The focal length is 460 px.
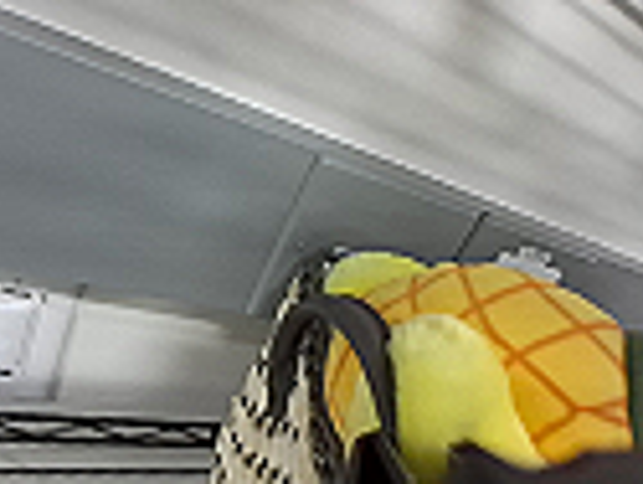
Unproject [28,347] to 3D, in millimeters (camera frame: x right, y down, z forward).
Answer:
(-209, 75, 323)

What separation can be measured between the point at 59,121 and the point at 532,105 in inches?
12.23

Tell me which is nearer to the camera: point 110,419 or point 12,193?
point 12,193

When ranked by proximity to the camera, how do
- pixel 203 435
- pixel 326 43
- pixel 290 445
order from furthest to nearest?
pixel 203 435 > pixel 326 43 > pixel 290 445

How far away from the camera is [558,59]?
1.081ft

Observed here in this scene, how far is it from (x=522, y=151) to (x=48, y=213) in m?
0.33

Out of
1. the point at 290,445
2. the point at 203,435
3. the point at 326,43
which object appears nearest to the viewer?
the point at 290,445

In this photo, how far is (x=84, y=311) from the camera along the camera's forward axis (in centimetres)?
32.4

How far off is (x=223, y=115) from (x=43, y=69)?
0.08 m

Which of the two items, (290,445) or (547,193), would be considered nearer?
(290,445)

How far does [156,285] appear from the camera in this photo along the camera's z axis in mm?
281

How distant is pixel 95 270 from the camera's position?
0.865 ft

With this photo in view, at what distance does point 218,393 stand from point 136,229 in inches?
7.81

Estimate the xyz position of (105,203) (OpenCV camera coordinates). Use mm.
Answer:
(-116, -21, 248)

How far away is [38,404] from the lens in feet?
1.15

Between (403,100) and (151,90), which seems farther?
(403,100)

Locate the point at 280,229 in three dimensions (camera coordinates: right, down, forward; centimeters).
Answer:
(-2.5, -0.8, 28.5)

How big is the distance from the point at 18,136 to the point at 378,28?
0.21m

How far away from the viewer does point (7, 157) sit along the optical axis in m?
0.22

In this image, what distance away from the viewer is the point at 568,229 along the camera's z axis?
1.384ft

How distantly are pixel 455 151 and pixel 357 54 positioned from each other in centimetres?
10.8

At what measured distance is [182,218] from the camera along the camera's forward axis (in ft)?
0.87

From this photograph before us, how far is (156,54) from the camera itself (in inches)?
10.32
